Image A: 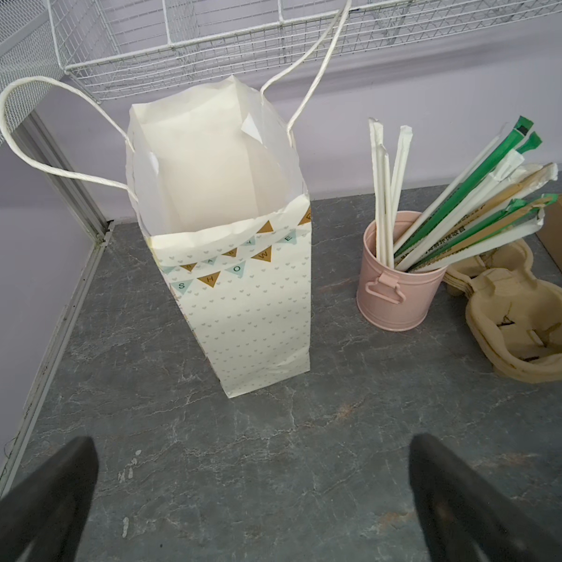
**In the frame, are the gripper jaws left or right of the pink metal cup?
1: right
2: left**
2

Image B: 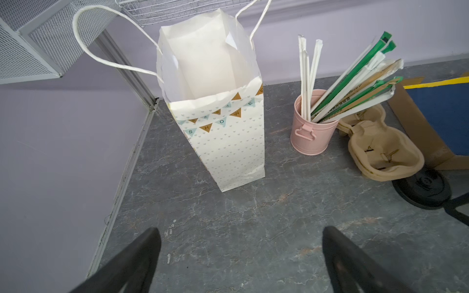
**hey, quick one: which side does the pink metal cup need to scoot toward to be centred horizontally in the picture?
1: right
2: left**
2

